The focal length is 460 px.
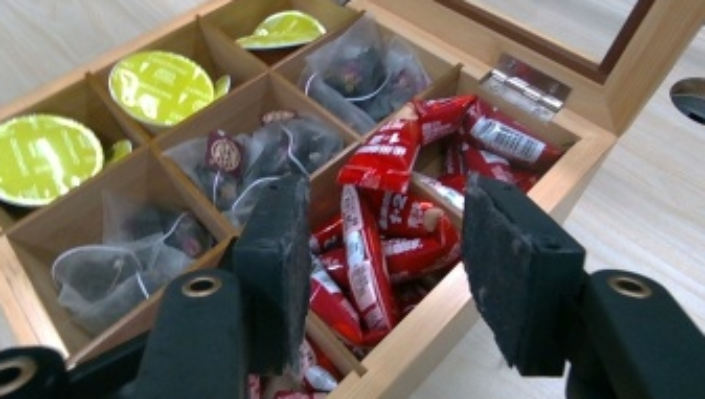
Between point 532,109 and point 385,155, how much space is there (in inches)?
3.30

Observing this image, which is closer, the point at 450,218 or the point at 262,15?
the point at 450,218

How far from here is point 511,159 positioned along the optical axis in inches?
8.52

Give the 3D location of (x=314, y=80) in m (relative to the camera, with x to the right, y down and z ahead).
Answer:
(-0.019, -0.061, 0.231)

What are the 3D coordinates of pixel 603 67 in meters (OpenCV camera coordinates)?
(0.108, -0.057, 0.194)

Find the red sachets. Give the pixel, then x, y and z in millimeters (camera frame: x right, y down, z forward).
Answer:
(396,189), at (16, -4, 166)

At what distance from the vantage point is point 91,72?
23.7 centimetres

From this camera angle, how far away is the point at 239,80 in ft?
0.852

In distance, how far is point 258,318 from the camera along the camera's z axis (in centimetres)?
7.0

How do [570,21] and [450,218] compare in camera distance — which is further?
[570,21]

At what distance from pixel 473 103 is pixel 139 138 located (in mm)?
161

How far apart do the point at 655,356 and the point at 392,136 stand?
0.454ft

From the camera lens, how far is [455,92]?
236mm

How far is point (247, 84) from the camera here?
227 millimetres

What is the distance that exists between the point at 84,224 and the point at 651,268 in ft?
0.936

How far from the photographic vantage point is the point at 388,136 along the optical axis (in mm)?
184

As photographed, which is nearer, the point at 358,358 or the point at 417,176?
the point at 358,358

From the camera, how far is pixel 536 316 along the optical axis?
0.072 meters
